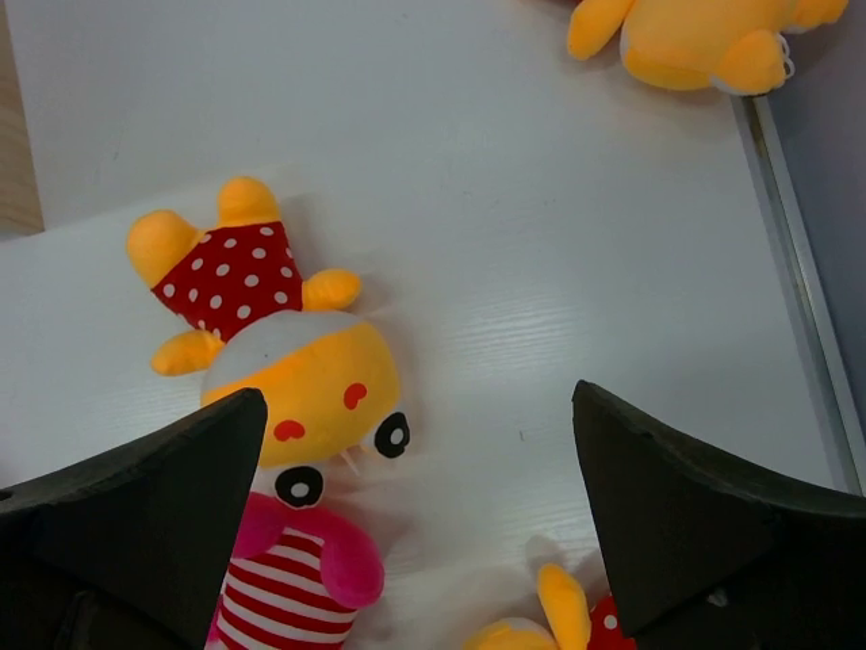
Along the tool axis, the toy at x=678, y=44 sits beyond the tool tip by 25.5 cm.
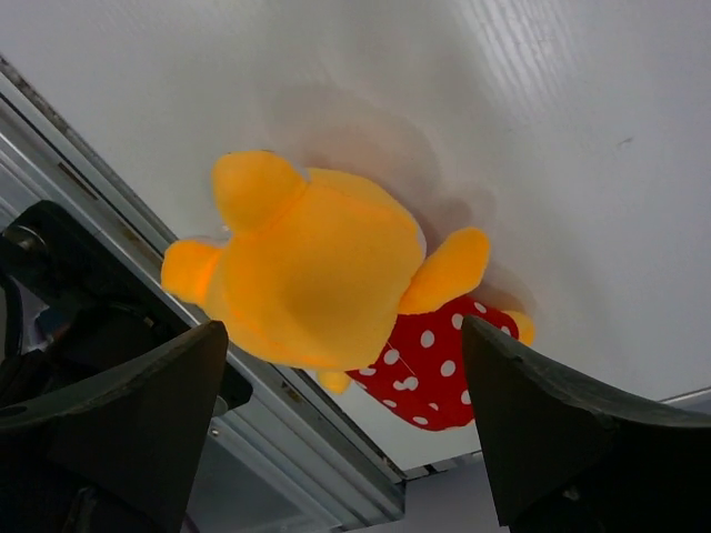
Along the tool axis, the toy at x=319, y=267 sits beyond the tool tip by 3.4 cm.
